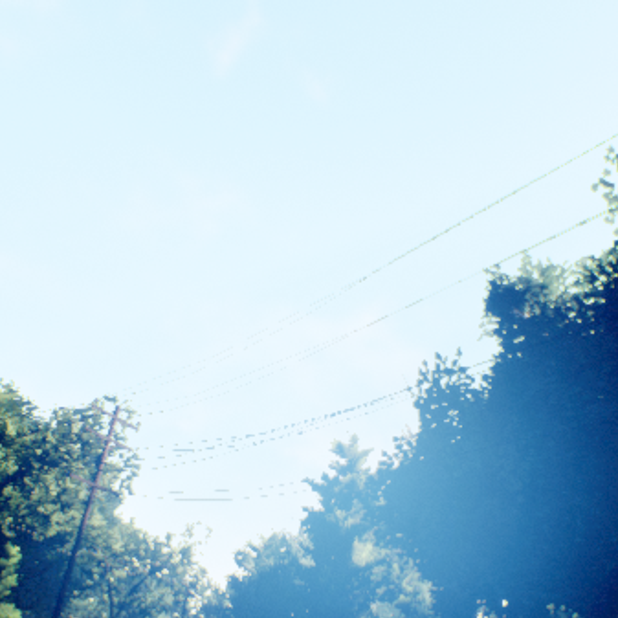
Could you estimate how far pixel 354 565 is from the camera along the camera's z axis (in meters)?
42.5

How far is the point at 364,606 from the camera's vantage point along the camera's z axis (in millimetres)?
41212

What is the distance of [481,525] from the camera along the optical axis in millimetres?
31697

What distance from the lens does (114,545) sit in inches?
2317

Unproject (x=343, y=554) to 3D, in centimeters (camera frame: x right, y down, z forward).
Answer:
(292, 2047, 4522)

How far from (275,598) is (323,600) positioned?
16.5 metres

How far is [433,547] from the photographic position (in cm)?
3045

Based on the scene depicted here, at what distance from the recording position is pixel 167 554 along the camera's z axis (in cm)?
6389

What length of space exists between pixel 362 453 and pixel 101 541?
29153mm

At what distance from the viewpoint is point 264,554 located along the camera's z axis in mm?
63780

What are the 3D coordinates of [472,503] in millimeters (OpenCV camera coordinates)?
(9780, 11825, 33371)

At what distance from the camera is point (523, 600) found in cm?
2599

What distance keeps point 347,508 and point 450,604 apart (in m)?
11.7

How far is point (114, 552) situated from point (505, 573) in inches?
1693

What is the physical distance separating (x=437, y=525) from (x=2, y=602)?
2338 inches

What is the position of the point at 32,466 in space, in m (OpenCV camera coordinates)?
(-23.26, 13.65, 47.65)

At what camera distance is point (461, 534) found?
30328mm

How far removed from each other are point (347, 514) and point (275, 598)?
56.4ft
